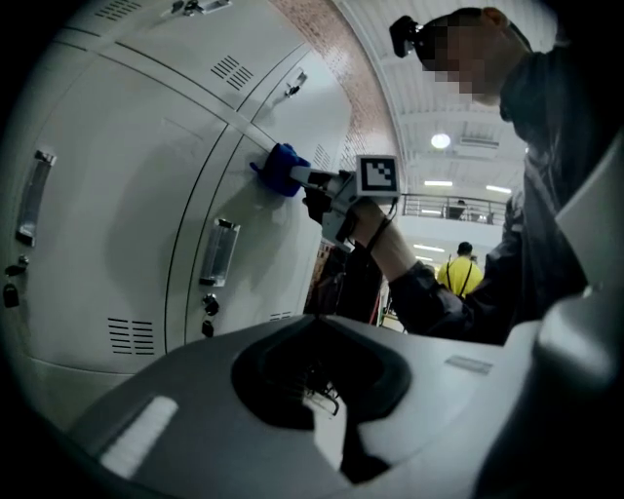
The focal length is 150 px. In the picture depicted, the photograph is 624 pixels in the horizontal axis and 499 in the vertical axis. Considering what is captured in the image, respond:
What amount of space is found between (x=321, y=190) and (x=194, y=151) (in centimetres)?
19.6

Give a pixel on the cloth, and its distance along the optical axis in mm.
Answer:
(285, 169), 232 mm

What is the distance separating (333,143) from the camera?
389 mm

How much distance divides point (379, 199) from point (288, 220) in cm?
18.3

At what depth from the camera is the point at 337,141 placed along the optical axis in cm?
40.4

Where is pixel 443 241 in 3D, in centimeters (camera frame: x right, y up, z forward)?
(303.2, 18.2, 274.2)

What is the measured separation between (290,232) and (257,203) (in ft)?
0.319

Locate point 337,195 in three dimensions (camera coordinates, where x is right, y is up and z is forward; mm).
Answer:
(38, 79, 207)

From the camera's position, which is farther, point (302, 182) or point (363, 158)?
point (302, 182)

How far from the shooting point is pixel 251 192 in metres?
0.228

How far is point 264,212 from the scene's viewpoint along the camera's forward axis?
257 mm

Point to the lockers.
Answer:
[118,196]

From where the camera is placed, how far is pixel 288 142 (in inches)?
10.43

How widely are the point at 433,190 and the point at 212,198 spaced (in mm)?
5067

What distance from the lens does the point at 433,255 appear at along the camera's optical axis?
332.9cm

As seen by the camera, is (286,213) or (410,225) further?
(410,225)

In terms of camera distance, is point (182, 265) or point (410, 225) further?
point (410, 225)

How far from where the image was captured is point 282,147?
218 millimetres

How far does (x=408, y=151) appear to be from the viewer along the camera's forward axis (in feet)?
10.777
